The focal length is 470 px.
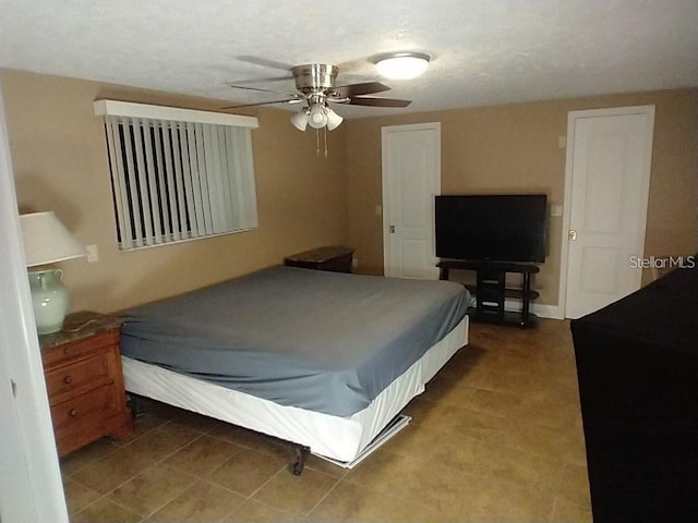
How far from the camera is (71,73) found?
2.98 meters

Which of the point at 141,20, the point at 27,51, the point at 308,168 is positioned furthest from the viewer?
the point at 308,168

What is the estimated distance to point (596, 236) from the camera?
4.73 m

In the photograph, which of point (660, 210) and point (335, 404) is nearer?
point (335, 404)

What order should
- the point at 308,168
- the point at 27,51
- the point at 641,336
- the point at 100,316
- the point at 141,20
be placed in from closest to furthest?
1. the point at 641,336
2. the point at 141,20
3. the point at 27,51
4. the point at 100,316
5. the point at 308,168

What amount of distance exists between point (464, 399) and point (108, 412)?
2328 millimetres

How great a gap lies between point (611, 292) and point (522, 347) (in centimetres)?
126

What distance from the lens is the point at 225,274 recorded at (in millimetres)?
4367

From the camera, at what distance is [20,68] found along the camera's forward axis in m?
2.79

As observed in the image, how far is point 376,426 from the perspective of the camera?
2.59 metres

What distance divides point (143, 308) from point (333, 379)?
1.80 metres

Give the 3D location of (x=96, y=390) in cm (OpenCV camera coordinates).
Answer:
(-151, 77, 281)

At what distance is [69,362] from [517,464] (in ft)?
8.42

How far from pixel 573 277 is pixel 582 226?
0.54 metres

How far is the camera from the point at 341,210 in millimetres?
5988

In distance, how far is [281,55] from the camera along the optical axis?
2617 millimetres

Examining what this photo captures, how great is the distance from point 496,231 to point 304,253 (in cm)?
208

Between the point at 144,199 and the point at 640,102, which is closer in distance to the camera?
the point at 144,199

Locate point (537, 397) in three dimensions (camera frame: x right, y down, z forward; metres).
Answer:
(1.33, 0.96, 3.32)

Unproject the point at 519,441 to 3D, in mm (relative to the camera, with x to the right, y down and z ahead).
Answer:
(1012, 1070, 2783)

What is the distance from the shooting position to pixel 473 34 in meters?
2.32

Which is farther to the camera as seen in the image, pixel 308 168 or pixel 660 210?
pixel 308 168

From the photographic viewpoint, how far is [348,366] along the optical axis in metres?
2.35
